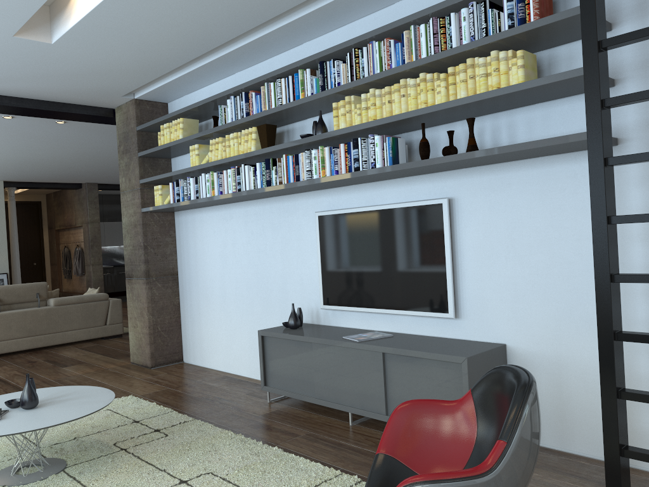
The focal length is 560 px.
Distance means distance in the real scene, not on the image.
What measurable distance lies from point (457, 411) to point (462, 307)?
61.4 inches

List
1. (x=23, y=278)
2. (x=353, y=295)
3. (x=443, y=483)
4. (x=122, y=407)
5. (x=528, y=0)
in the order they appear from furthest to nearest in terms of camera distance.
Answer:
(x=23, y=278) > (x=122, y=407) > (x=353, y=295) > (x=528, y=0) > (x=443, y=483)

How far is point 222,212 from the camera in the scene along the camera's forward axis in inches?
228

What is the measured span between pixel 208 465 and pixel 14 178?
426 inches

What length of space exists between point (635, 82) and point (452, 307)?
1.69 metres

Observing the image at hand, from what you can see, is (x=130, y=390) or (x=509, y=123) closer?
(x=509, y=123)

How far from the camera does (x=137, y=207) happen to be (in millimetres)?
6273

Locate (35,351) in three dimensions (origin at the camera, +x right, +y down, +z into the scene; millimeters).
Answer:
(-4007, 1500, 7802)

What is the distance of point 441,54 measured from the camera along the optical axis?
131 inches

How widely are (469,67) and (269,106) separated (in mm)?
1851

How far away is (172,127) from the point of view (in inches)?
226

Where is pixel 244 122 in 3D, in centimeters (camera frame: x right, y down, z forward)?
(-68, -103, 478)

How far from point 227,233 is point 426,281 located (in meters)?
2.53

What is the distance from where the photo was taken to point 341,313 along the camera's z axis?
460 cm

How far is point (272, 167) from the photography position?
4.63m

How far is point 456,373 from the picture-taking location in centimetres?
334

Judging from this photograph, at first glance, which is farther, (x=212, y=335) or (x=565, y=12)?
(x=212, y=335)

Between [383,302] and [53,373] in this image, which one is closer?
[383,302]

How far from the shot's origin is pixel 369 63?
3.81 meters

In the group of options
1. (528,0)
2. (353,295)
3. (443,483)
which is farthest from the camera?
(353,295)

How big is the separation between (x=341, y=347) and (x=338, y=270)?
2.43 feet

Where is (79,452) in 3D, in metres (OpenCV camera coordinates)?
(-1.62, 1.38, 3.71)

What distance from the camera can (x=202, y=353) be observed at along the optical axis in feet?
20.3
